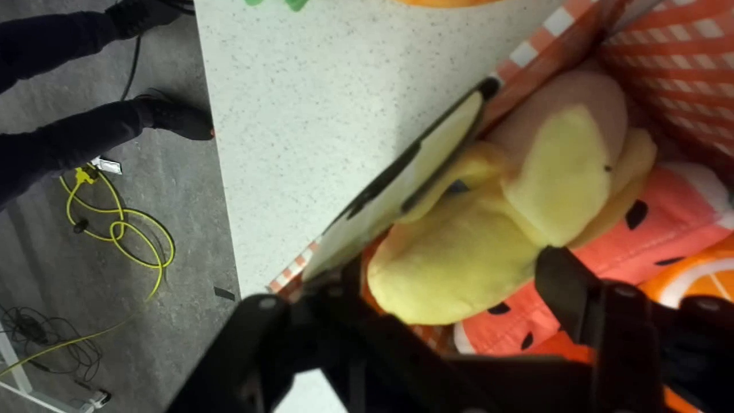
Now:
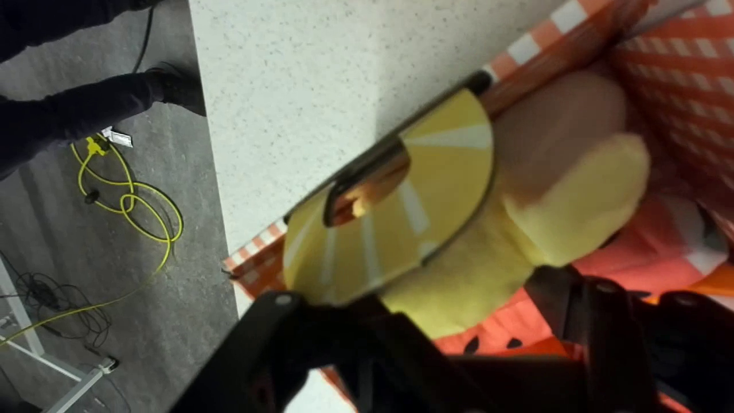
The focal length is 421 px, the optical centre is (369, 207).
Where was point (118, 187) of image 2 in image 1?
[107, 215]
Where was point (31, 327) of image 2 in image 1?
[18, 363]
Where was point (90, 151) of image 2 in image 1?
[79, 180]
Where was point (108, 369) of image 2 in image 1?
[99, 403]
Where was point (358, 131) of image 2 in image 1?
[362, 140]
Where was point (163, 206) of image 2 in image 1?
[154, 232]
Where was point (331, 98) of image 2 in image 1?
[335, 111]
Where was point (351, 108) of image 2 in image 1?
[354, 119]
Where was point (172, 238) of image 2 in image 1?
[164, 264]
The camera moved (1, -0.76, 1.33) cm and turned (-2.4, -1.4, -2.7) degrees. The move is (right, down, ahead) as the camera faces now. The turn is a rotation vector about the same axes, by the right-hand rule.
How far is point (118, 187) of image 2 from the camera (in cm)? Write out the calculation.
In image 1: (107, 215)
Lens distortion: small
Corrected for the turn = (107, 215) rotated by (2.4, 1.4, 2.7) degrees = (121, 185)
Shift in x = 121 − 118 = 3 px, too small to triangulate
Depth by eye ≈ 179.1 cm
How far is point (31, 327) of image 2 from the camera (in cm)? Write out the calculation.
In image 1: (18, 363)
Lens distortion: small
Corrected for the turn = (18, 363) rotated by (2.4, 1.4, 2.7) degrees = (33, 325)
Shift in x = 33 − 31 = 2 px, too small to triangulate
Depth by eye ≈ 280.4 cm
